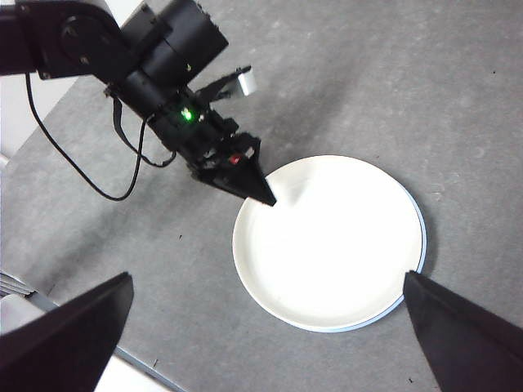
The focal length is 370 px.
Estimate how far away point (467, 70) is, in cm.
48.1
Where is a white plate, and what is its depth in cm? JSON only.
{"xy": [324, 257], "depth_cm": 41.2}
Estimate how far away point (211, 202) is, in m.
0.51
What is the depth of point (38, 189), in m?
0.66
